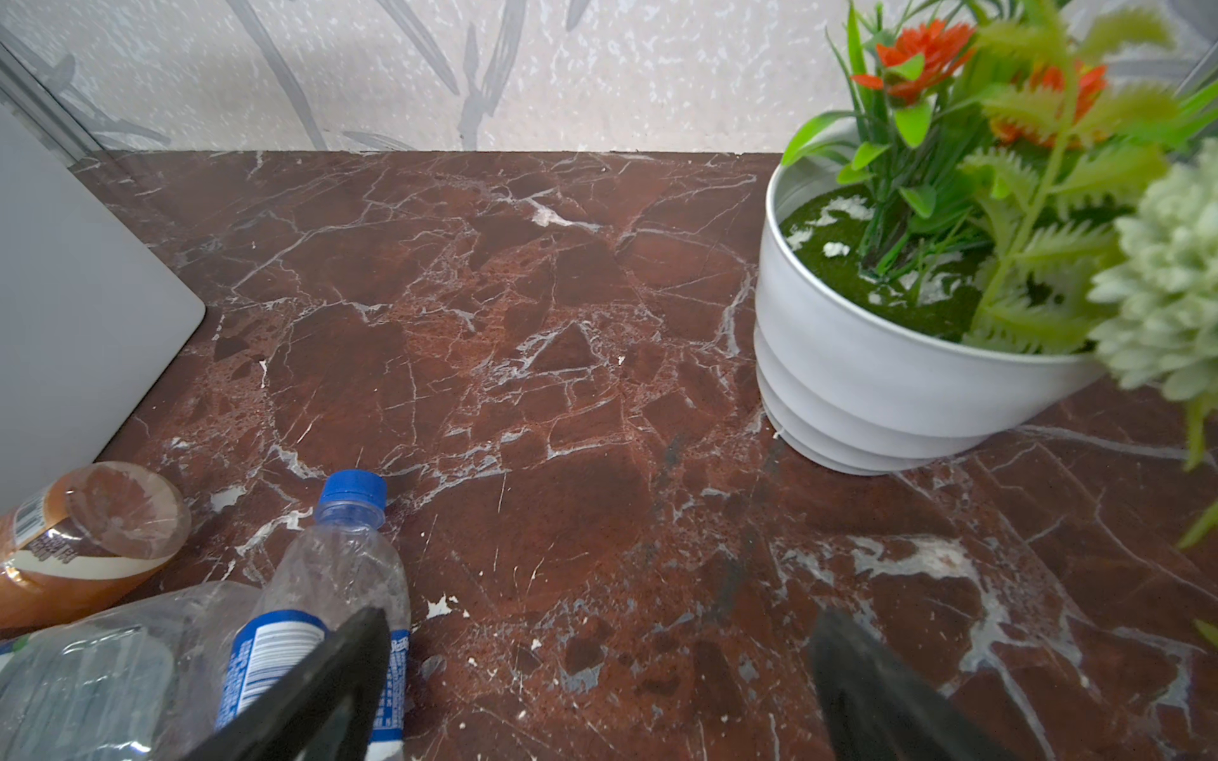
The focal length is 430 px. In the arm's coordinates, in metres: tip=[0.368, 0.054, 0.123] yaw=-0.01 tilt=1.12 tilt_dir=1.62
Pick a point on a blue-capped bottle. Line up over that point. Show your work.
Blue-capped bottle: at (330, 579)
Spot straight below the gripper: (619, 679)
Gap right in the image ≈ -0.117 m
Gap up in the image ≈ 0.033 m
Image right, in the arm's axes = (cos(yaw), sin(yaw)) = (cos(-0.01), sin(-0.01)) = (1.000, -0.010)
Image up, in the arm's axes = (-sin(yaw), cos(yaw)) = (0.010, 1.000)
Move = gap right × image right + gap up × image up = -0.117 × (1.000, -0.010) + 0.033 × (0.010, 1.000) = (-0.117, 0.034) m
Goal = tip + move = (0.368, 0.054) + (-0.117, 0.034) = (0.251, 0.088) m
Length of the move = √((-0.117)² + 0.034²) = 0.122 m
Lined up before moving (within 0.02 m)? 0.122 ≥ 0.02, so no
